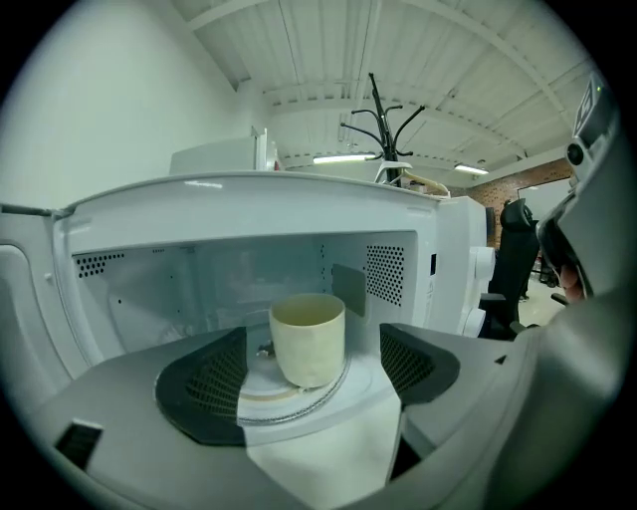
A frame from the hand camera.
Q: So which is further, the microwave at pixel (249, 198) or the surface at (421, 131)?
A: Seen from the camera, of the microwave at pixel (249, 198) and the surface at (421, 131) the further one is the surface at (421, 131).
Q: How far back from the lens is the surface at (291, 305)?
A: Measured from the camera, the surface at (291, 305) is 16.9 cm away.
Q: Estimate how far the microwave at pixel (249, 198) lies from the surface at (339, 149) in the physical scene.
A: The microwave at pixel (249, 198) lies at a distance from the surface at (339, 149) of about 367.8 cm.
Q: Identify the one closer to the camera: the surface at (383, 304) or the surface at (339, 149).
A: From the camera's viewpoint, the closer of the surface at (383, 304) and the surface at (339, 149) is the surface at (383, 304).
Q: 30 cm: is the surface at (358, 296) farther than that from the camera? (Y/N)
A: N.
